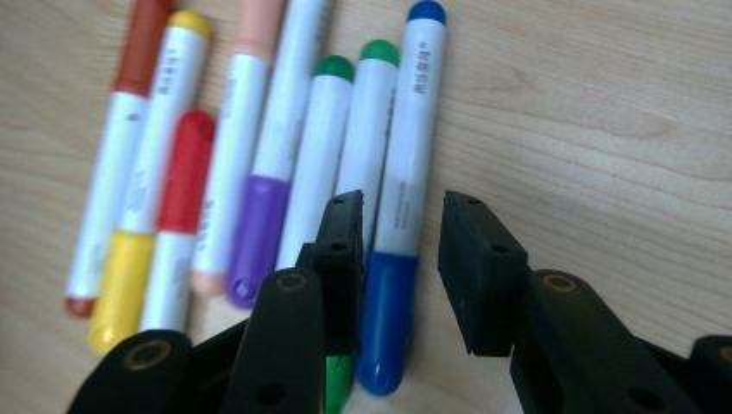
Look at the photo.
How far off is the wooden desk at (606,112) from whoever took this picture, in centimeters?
12.9
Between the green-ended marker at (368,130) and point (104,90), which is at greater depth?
point (104,90)
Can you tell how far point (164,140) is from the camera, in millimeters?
142
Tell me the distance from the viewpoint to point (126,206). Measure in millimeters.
141
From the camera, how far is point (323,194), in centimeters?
13.2
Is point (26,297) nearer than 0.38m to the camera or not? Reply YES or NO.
YES.
